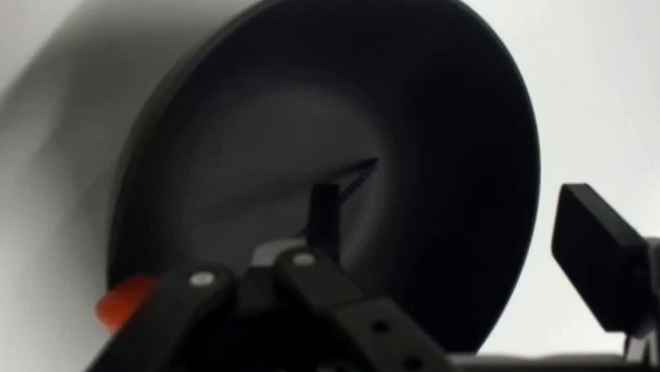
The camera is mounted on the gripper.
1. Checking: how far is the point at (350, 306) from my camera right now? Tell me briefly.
The estimated depth of the point at (350, 306) from the camera is 9.6 cm.
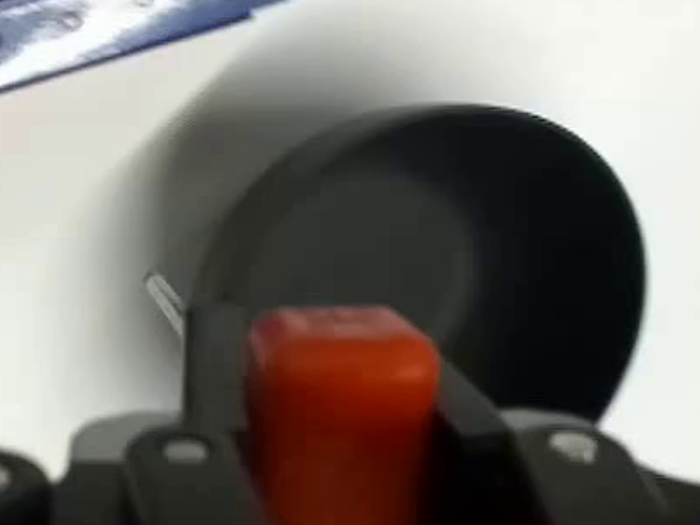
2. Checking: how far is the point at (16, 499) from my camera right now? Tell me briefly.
The estimated depth of the point at (16, 499) from the camera is 11.3 cm.
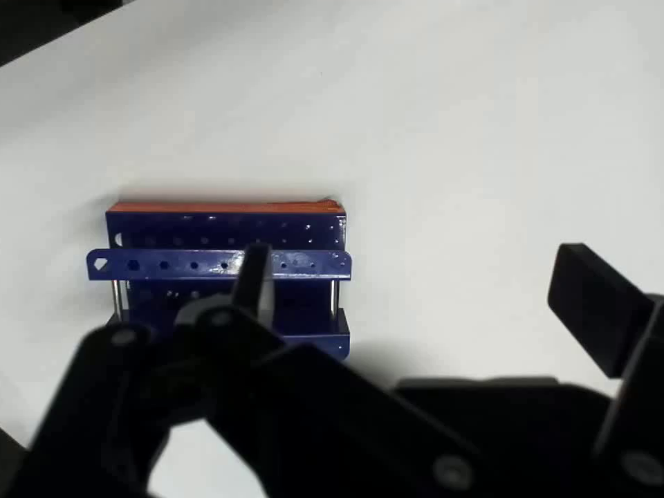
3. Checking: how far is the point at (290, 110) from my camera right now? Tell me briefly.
The estimated depth of the point at (290, 110) from the camera is 40.5 cm.
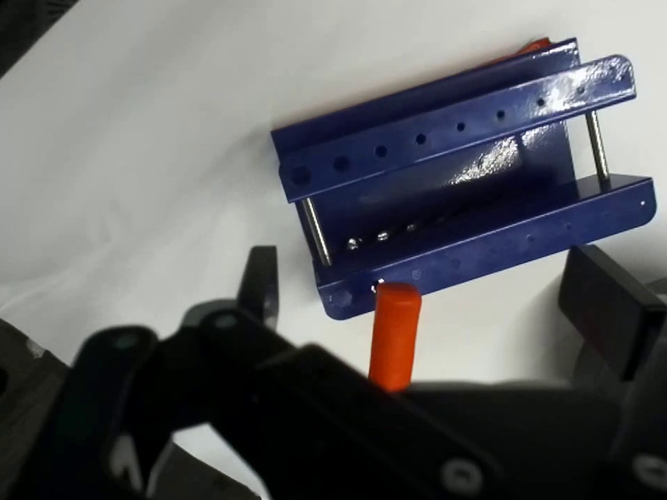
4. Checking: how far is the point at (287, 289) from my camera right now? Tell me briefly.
The estimated depth of the point at (287, 289) from the camera is 33.8 cm.
